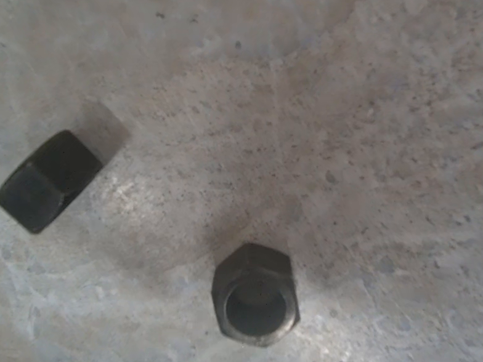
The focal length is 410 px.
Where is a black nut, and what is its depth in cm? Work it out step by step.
Location: (256, 304)
Opposite edges: (214, 302), (294, 288)
Size in pixels = sqrt((294 - 214)^2 + (302 - 288)^2) = 81 px
Real size ≈ 2.0 cm
Depth = focal length * real size / size in pixels = 410 * 2.0 / 81 = 10.1 cm
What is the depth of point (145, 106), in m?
0.10
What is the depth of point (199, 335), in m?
0.12
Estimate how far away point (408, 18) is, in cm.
9.3
